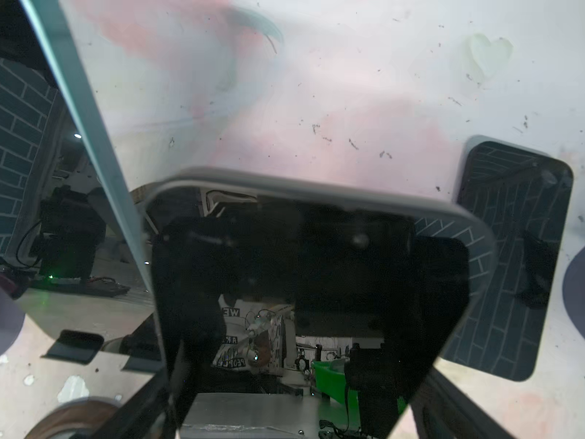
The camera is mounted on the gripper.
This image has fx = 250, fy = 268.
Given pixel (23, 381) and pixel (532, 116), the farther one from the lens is pixel (532, 116).
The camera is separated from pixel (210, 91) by 192mm.
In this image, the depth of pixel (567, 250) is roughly 181mm.
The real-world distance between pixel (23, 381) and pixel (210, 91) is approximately 232mm.
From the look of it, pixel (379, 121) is 191mm from the camera.
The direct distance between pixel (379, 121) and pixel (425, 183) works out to 56mm.
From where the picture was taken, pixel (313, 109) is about 192mm away.
